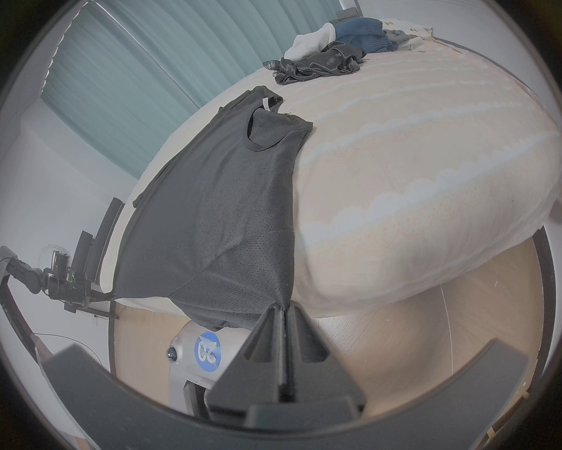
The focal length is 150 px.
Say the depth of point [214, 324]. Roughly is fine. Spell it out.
Fifteen centimetres.
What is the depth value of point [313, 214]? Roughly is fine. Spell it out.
Eleven centimetres.
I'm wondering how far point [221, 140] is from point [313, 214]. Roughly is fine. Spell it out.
Twenty-seven centimetres.
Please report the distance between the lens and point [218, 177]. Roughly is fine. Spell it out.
Twenty-one centimetres.
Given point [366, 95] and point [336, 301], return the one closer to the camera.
Point [336, 301].
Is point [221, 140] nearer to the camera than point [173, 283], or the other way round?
Point [173, 283].
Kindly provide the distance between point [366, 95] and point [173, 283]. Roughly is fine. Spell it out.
Thirty-six centimetres.
